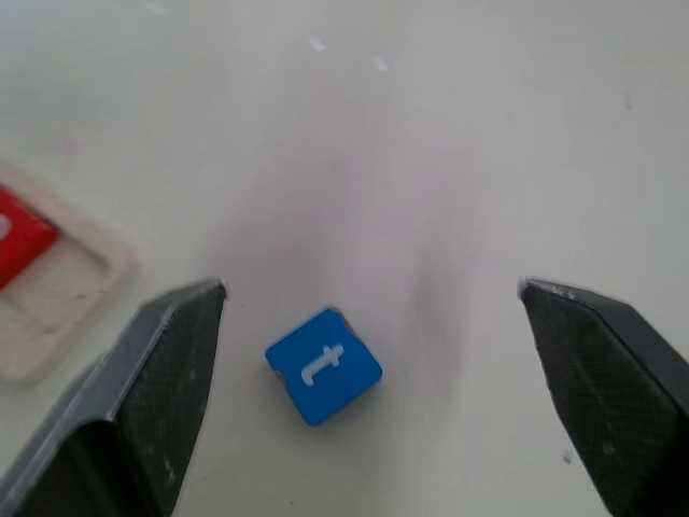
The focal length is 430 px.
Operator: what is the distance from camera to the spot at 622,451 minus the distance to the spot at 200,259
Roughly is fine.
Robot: -10 cm
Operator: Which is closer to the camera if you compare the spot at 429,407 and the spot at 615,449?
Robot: the spot at 615,449
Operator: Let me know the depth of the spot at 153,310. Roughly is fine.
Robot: 7 cm
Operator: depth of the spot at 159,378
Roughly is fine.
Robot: 7 cm
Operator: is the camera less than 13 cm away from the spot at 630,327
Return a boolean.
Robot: true
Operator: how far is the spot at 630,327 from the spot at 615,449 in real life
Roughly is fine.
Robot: 2 cm
